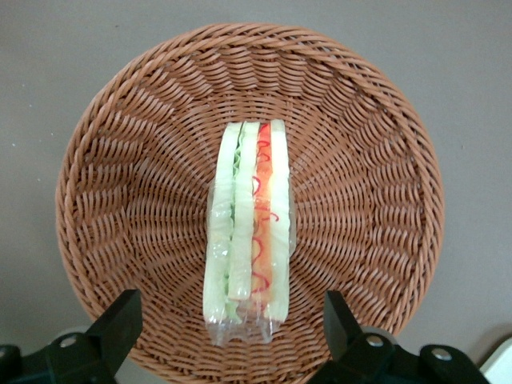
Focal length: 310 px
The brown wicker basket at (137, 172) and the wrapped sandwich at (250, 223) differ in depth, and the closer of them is the wrapped sandwich.
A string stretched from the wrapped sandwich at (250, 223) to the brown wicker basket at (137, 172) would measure 135 mm.
